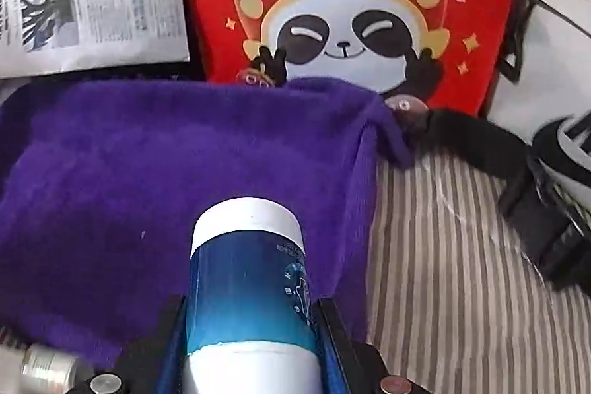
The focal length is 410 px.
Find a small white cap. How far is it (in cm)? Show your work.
Pixel: (243, 212)
Opposite edges: (195, 226), (298, 224)
Span in the image = sqrt((298 - 195)^2 + (226 - 224)^2) = 103 px
True span ≈ 3.0 cm
Distance from the camera = focal length * true span / span in the image = 410 * 3.0 / 103 = 11.9 cm
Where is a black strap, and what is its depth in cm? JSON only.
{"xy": [566, 245], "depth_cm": 18.5}
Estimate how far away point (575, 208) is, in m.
0.18
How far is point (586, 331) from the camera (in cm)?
17.9
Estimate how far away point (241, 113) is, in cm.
29.9
